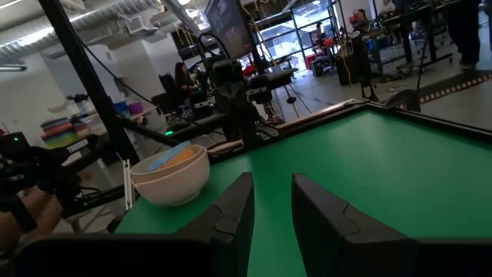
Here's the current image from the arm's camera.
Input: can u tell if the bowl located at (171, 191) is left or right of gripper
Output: Left.
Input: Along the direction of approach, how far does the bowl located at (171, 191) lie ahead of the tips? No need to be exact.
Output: 14 inches.
